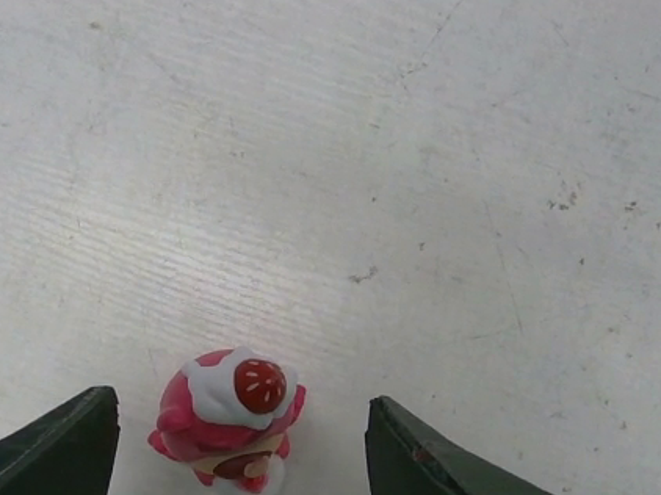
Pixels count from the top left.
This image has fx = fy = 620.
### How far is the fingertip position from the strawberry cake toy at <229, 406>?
0.4 centimetres

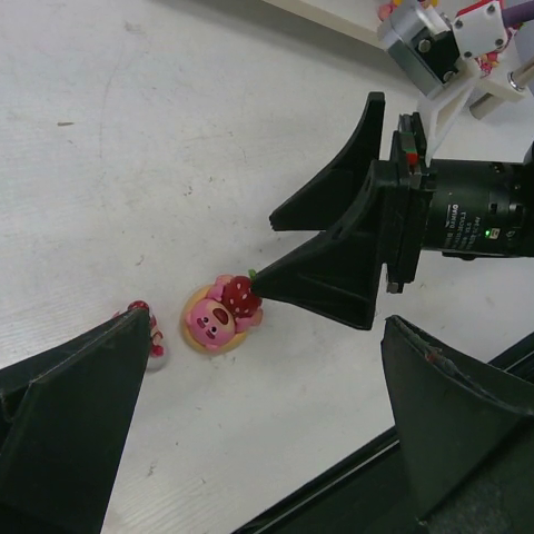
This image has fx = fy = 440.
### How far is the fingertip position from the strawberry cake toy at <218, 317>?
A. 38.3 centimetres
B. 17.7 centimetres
B.

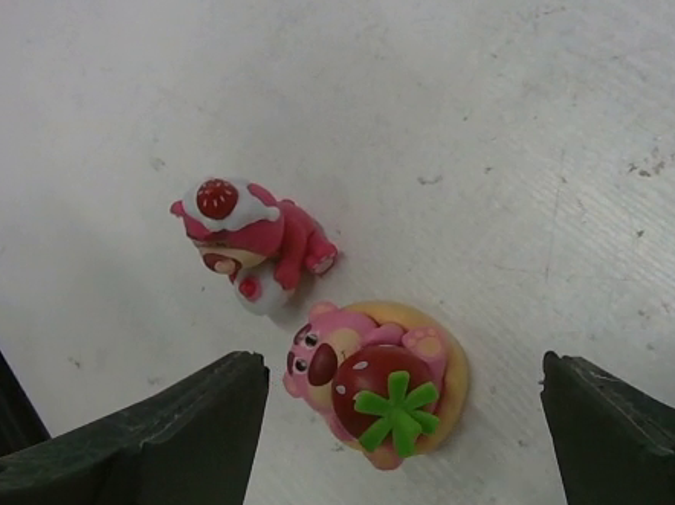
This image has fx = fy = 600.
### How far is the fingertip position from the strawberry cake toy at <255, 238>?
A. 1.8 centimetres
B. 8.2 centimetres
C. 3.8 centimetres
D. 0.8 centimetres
B.

